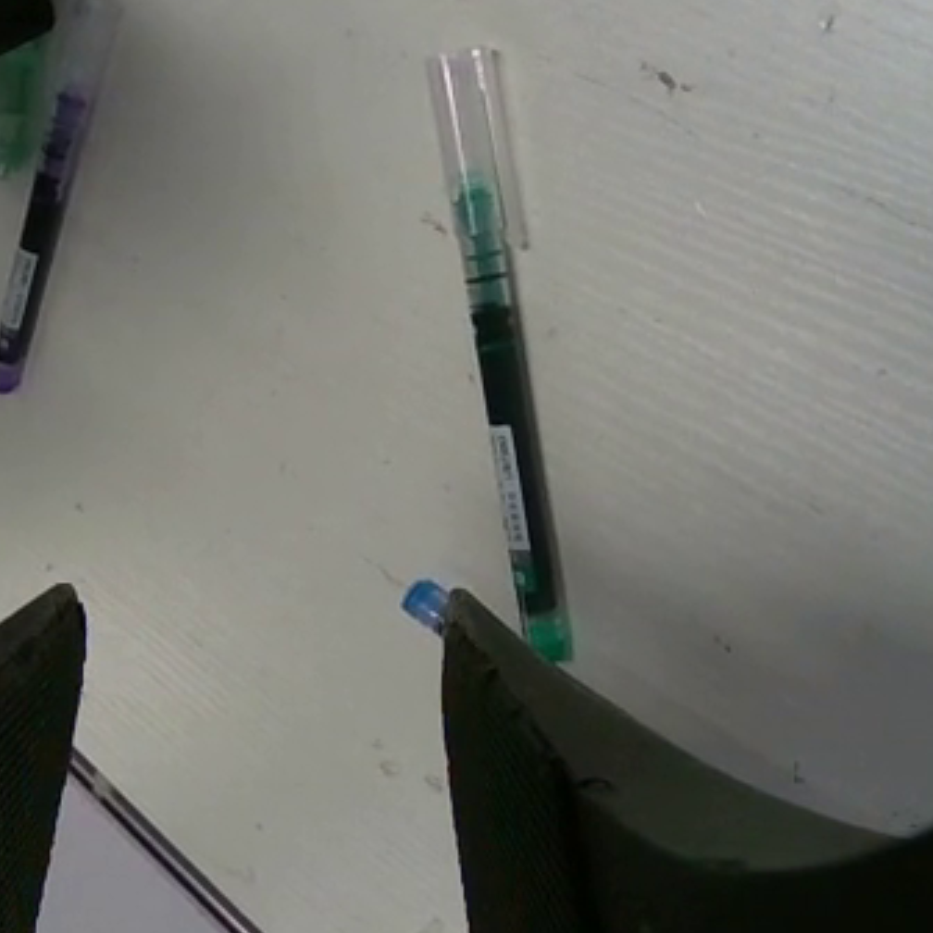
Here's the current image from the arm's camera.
The Euclidean distance from the gripper fingertips to the blue pen at (423, 601) is 0.138m.
To line up with the green pen at (506, 401), the gripper must shift right.
The lateral offset of the highlighter at (4, 118) from the gripper fingertips is 0.089m left.
The approach-axis offset between the TCP and the highlighter at (4, 118) is 0.219m.
The forward distance from the fingertips along the gripper's pointing direction to the green pen at (506, 401) is 0.092m.
